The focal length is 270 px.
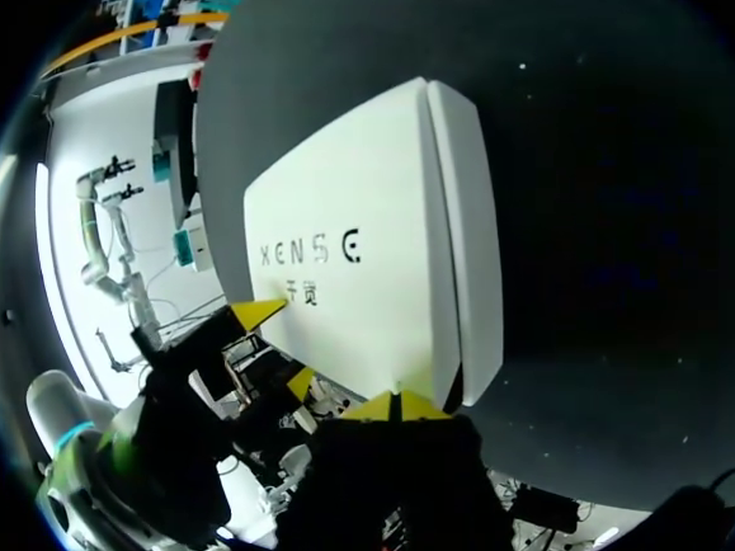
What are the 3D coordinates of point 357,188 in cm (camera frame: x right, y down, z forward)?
(-0.5, -3.6, 10.5)

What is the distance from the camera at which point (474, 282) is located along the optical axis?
0.316 feet

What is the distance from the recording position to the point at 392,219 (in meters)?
0.10

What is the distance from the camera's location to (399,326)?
0.344 feet

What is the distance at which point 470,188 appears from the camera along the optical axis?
92 mm

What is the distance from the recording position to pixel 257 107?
252mm

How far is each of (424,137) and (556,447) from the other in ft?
0.64

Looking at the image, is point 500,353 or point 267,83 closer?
point 500,353

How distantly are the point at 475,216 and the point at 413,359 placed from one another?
2.45 inches

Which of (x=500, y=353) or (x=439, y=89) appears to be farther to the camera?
(x=500, y=353)

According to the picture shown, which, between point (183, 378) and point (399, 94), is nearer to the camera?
point (399, 94)

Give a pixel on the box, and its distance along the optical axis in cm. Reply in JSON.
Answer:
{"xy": [362, 257], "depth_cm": 11.1}

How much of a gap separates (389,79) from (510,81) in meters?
0.07

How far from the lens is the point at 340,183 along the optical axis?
0.369 ft

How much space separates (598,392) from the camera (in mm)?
91

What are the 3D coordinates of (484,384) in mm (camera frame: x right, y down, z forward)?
(55, 52, 111)

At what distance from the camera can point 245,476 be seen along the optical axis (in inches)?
94.83

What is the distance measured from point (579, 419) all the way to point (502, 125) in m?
0.17
